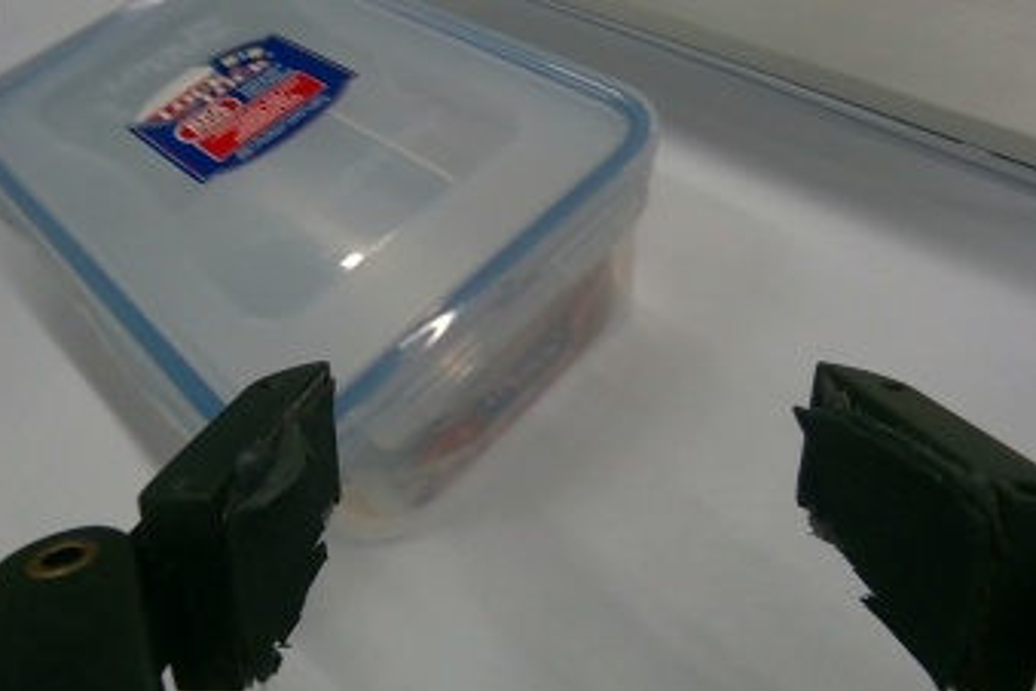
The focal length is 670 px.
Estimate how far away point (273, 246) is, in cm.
15.5
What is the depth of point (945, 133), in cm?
21.8
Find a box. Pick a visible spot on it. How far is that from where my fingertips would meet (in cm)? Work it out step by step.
Where the fingertips would meet: at (564, 405), depth ≈ 11.2 cm
Box: at (291, 197), depth ≈ 16.2 cm
Forward = object depth − fingertip depth = 16.2 − 11.2 = 5.0 cm
Right of the fingertips ≈ -6.3 cm
Down from the fingertips ≈ -4.8 cm
Distance = √(forward² + right² + down²) = √(5.0² + (-6.3)² + (-4.8)²) = 9.4 cm
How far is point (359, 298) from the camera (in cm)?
14.4
